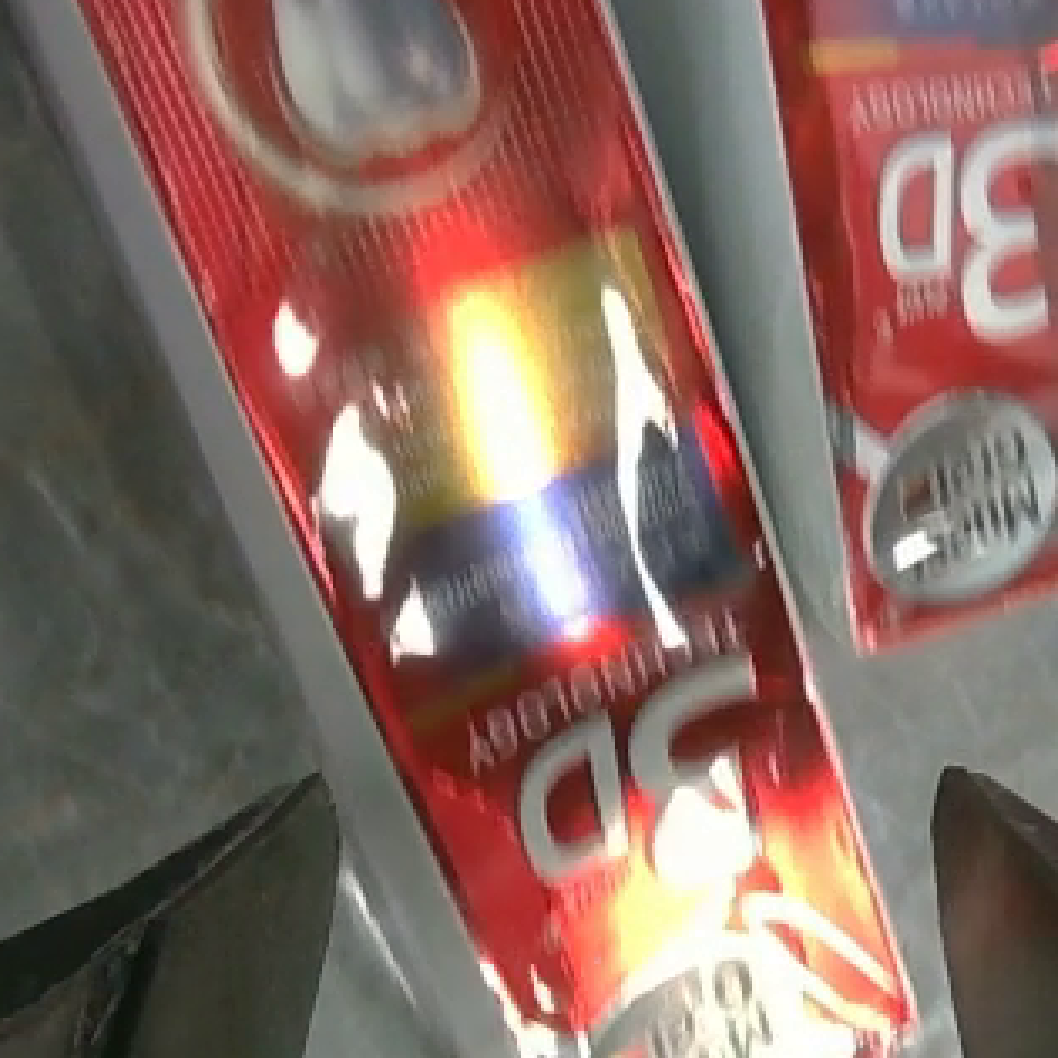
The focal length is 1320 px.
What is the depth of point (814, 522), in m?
0.173
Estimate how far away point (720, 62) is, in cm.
16.2
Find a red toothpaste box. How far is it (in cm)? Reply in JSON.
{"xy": [340, 89], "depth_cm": 13.7}
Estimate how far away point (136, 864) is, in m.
0.175
